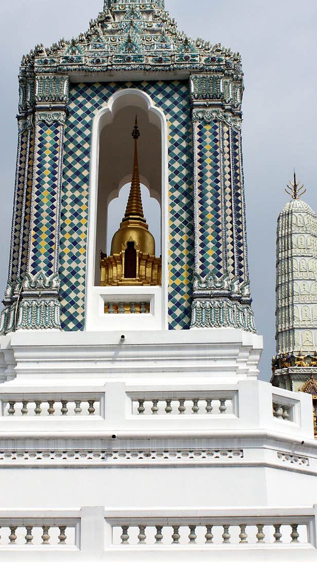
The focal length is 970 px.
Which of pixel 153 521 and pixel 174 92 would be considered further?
pixel 174 92

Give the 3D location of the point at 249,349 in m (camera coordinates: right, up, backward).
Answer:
(1.29, -0.97, -13.77)

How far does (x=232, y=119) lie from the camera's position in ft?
51.3

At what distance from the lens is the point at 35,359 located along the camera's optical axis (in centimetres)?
1364

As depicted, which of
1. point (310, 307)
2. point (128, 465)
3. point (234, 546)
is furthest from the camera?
point (310, 307)

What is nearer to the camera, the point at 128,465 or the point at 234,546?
the point at 234,546

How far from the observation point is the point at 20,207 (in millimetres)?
15133

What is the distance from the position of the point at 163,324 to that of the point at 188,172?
8.26ft

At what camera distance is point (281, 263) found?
50.8m

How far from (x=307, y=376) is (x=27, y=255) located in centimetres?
3399

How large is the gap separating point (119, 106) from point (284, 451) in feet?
22.3

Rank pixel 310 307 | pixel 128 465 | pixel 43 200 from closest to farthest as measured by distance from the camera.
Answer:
pixel 128 465 → pixel 43 200 → pixel 310 307

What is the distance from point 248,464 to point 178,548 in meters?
2.02

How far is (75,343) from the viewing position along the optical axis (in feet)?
44.8

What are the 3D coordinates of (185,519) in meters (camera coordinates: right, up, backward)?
(0.27, -2.44, -9.97)

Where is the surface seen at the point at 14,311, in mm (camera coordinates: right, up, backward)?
(-2133, -451, -14323)

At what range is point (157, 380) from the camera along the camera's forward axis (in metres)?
13.3

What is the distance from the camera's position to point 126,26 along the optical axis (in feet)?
52.9

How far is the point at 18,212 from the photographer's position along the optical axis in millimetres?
15111

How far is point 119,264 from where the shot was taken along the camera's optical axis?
15543mm

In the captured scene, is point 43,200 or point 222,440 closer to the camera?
point 222,440

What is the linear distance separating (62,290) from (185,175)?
265 cm

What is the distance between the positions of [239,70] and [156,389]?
644 cm
